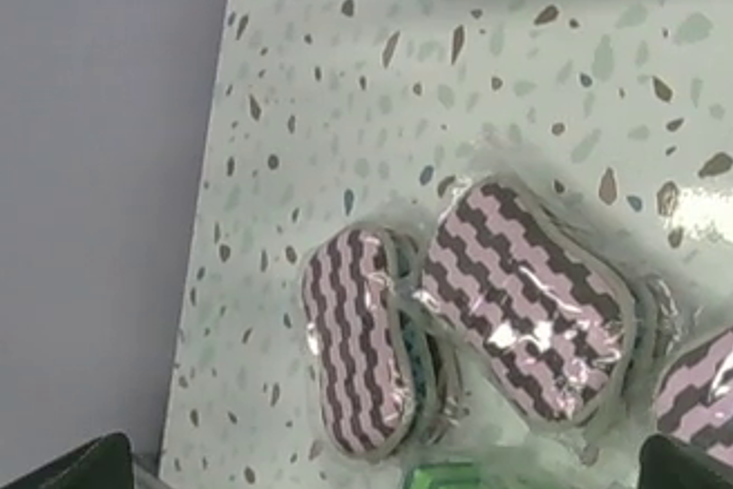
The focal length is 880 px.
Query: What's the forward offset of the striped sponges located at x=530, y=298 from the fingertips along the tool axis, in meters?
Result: 0.230 meters.
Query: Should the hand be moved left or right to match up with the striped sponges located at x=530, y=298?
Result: Right.
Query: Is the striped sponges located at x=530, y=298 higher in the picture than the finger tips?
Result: Yes.
